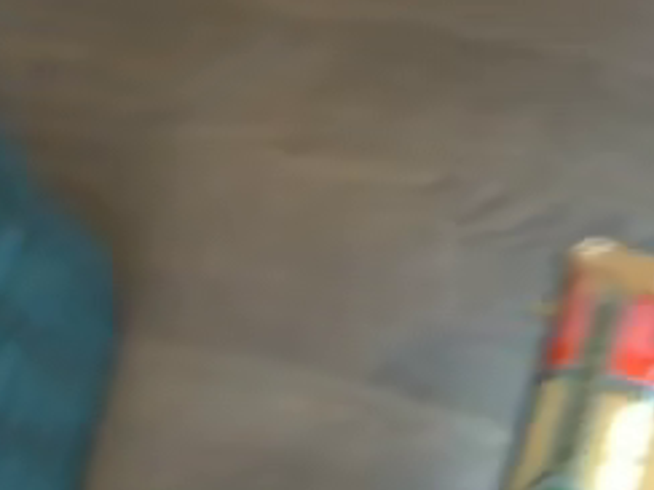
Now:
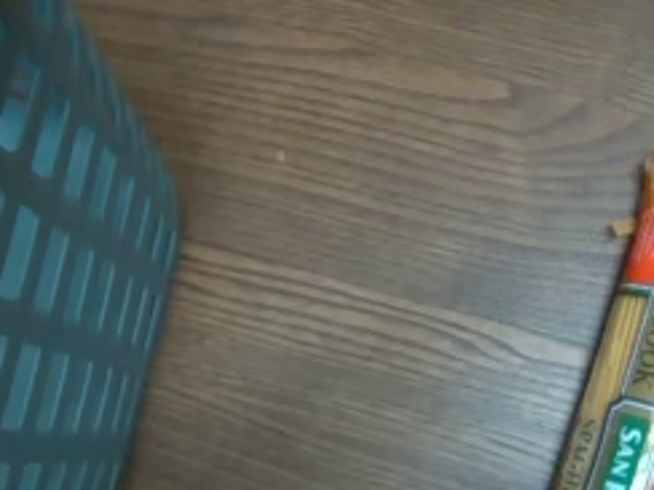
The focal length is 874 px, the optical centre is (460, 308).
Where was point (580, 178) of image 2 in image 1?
[505, 261]
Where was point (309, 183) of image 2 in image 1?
[244, 270]
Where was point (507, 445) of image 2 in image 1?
out of view
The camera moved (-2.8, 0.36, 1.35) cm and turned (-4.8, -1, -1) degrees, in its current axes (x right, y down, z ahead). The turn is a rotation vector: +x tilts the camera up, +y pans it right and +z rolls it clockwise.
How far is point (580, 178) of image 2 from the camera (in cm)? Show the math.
Match in image 1: (505, 261)
Lens distortion: small
Corrected for the turn = (505, 261) rotated by (4.8, 1, 1) degrees = (522, 188)
Disparity in x = 522 - 580 = -58 px
Pixels from centre = 522 - 460 = 62 px
Depth = (focal length * move right - pixels from centre * move ahead) / disparity = (874 * (-2.8) - 62 * 1.35) / (-58) = (-2447.2 - 83.7) / (-58) = -2530.9 / (-58) = 43.6 cm
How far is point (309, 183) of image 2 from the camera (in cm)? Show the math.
Match in image 1: (244, 270)
Lens distortion: small
Corrected for the turn = (244, 270) rotated by (4.8, 1, 1) degrees = (260, 193)
Disparity in x = 260 - 309 = -49 px
Pixels from centre = 260 - 460 = -200 px
Depth = (focal length * move right - pixels from centre * move ahead) / disparity = (874 * (-2.8) - (-200) * 1.35) / (-49) = (-2447.2 - (-270)) / (-49) = -2177.2 / (-49) = 44.4 cm
